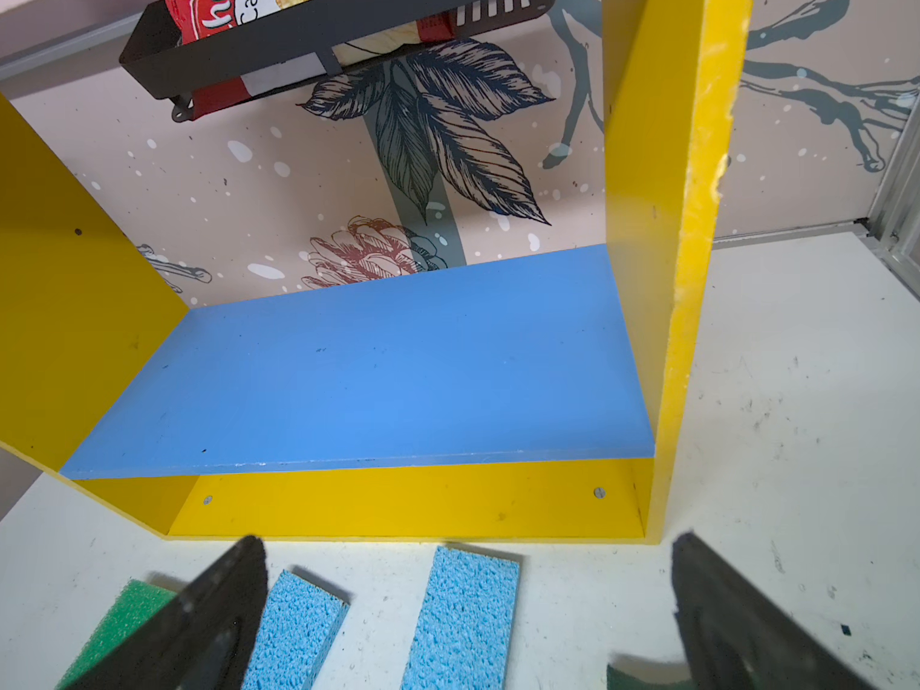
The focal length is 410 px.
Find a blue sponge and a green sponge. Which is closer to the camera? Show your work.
Blue sponge: at (469, 603), depth ≈ 32.6 cm
Green sponge: at (142, 597), depth ≈ 38.8 cm
Comparison: 32.6 < 38.8
Closer: blue sponge
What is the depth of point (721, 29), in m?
0.110
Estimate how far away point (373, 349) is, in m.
0.363
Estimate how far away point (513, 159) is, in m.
0.563
